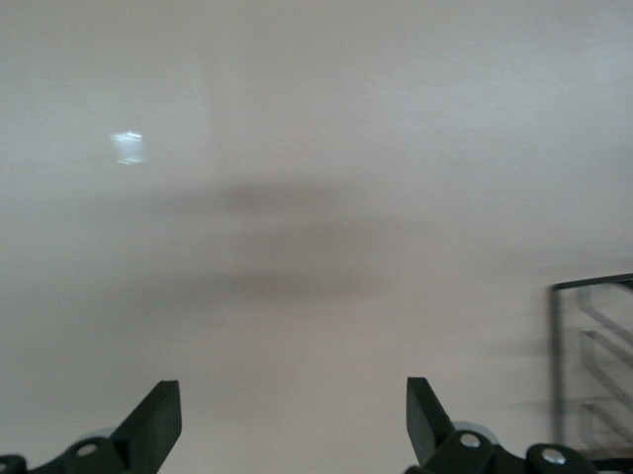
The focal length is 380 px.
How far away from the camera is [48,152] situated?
0.40 meters

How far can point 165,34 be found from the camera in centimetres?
36.3

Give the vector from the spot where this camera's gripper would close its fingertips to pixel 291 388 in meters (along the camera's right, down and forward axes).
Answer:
(-0.023, 0.111, 0.284)

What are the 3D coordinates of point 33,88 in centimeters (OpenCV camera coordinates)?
(-29.1, -15.5, 38.6)

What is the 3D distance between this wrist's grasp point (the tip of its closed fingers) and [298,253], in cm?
24.8

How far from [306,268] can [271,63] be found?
0.675 feet

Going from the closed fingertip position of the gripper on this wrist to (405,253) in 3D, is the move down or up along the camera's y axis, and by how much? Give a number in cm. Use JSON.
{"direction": "up", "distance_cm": 5.0}

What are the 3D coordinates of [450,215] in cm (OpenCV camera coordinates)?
(13.1, -2.6, 38.4)

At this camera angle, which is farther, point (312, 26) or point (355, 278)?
point (355, 278)

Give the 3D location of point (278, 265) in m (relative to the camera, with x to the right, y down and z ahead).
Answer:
(-0.044, 0.026, 0.412)

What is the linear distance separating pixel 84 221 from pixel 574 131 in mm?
507

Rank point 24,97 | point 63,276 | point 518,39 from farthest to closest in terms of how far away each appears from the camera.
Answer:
point 63,276
point 24,97
point 518,39

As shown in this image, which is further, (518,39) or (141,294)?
(141,294)

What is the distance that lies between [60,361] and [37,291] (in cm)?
9.3

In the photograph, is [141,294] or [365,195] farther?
[141,294]

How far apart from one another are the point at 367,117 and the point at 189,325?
0.30 meters

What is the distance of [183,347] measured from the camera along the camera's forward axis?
1.464ft

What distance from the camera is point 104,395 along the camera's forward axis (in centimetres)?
47.2

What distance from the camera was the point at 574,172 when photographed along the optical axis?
0.36 metres

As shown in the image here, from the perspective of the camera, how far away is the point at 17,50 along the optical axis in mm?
378

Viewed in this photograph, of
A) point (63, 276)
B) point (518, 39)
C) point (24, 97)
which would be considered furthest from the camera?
point (63, 276)

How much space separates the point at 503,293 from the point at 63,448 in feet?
1.90

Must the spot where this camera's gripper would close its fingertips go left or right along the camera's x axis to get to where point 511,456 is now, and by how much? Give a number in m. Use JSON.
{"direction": "right", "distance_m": 0.064}

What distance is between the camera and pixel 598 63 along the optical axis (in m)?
0.34

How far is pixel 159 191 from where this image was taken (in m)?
0.40

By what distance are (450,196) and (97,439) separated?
0.35m

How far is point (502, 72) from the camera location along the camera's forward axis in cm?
34.9
